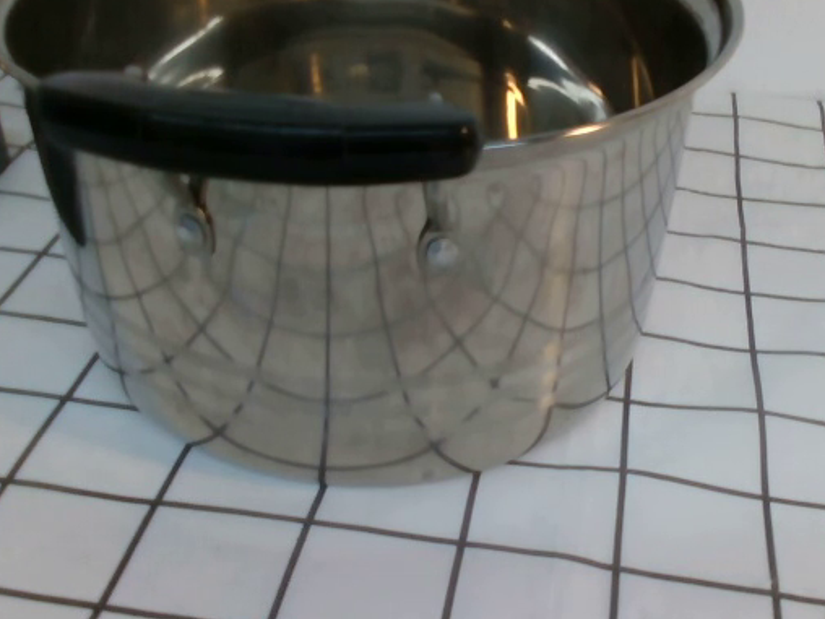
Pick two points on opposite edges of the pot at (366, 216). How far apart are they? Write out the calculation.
Actual size ≈ 18.2 cm
Opposite edges: (62, 235), (663, 235)
Size in the image = 663 − 62 = 601 px
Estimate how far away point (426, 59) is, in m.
0.414
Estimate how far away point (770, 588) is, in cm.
29.9
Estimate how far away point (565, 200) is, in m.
0.259
